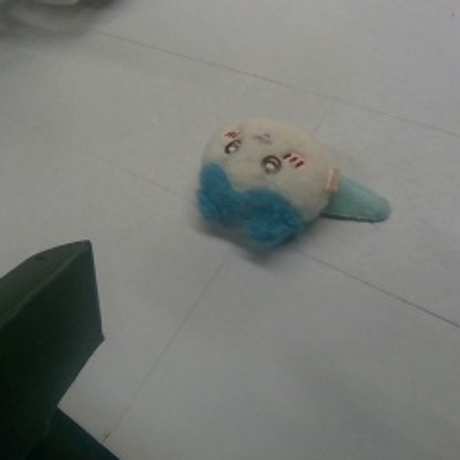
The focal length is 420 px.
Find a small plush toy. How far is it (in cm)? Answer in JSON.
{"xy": [275, 184], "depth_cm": 17.3}
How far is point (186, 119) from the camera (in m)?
0.244
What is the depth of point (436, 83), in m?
0.227
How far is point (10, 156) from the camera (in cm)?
25.5
